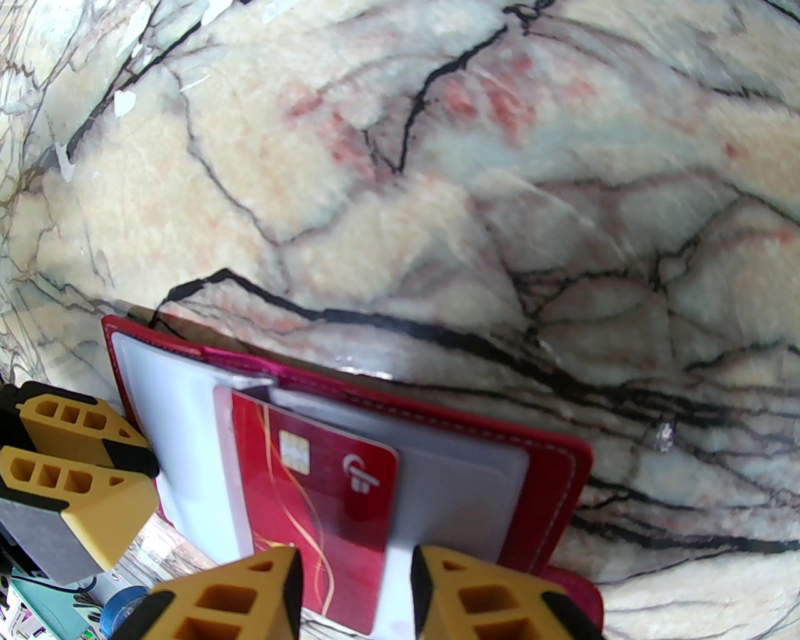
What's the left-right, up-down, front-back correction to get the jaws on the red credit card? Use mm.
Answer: left: 13 millimeters, then up: 2 millimeters, then forward: 13 millimeters
